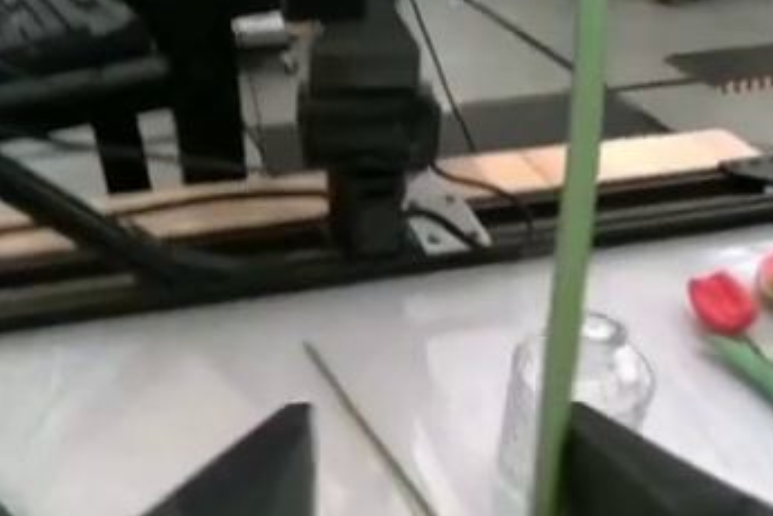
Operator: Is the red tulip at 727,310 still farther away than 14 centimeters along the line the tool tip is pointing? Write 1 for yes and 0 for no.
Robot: 1
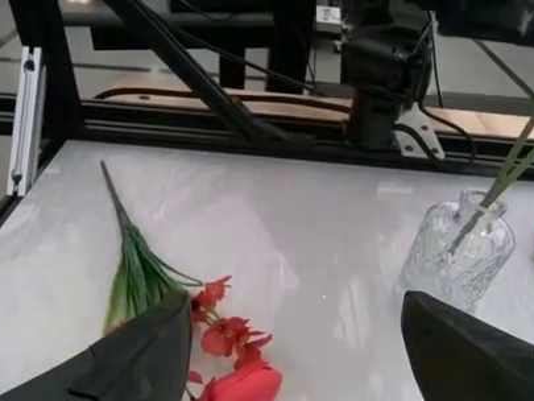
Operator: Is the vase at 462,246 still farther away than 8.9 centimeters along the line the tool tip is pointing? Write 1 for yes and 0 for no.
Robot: 1
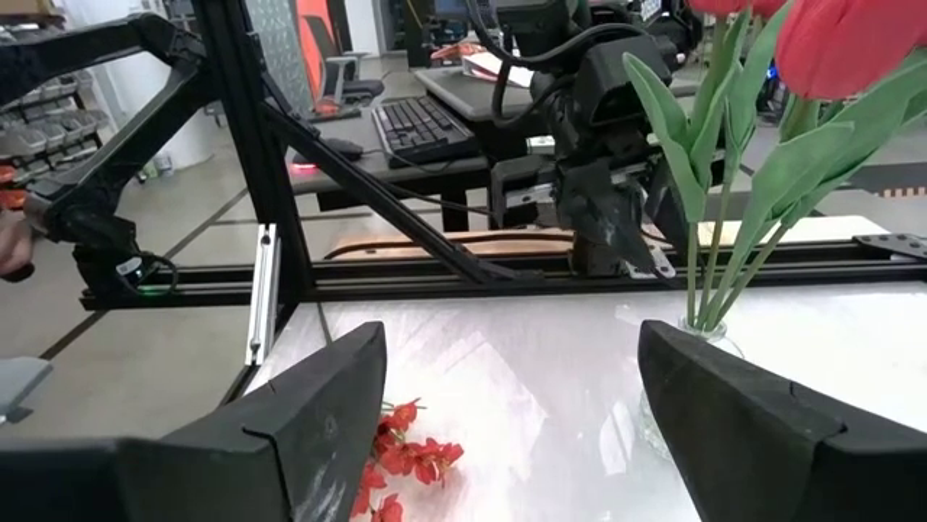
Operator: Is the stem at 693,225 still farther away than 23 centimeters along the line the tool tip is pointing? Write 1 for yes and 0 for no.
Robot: 0
